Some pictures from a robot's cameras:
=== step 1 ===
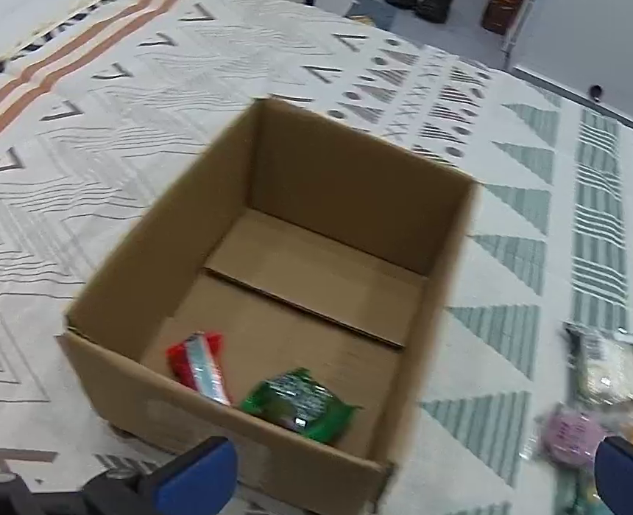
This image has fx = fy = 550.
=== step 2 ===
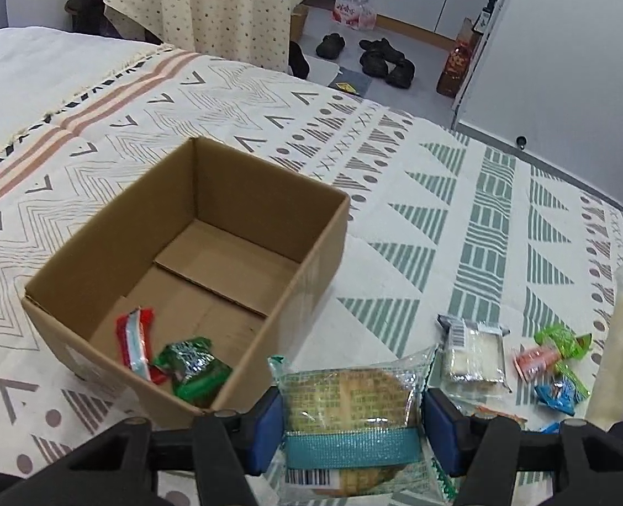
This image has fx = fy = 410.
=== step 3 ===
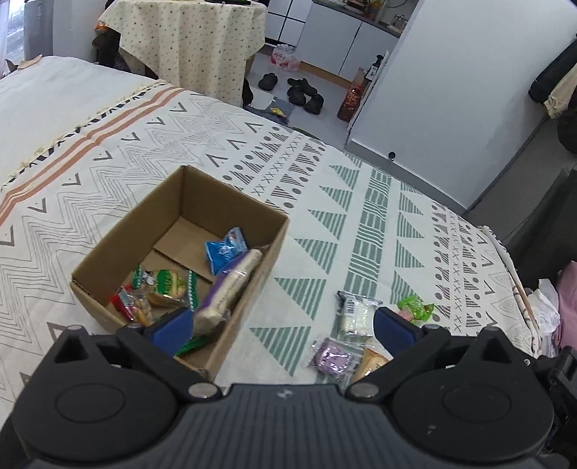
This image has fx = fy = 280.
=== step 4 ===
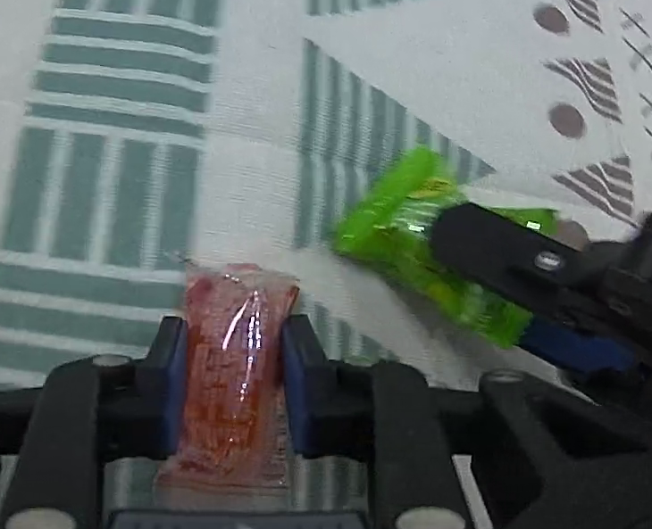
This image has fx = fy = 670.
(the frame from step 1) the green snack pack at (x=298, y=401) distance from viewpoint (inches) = 10.6
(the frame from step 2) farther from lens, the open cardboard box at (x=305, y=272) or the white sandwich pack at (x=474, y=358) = white sandwich pack
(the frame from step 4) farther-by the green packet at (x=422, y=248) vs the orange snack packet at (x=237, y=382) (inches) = 1.9
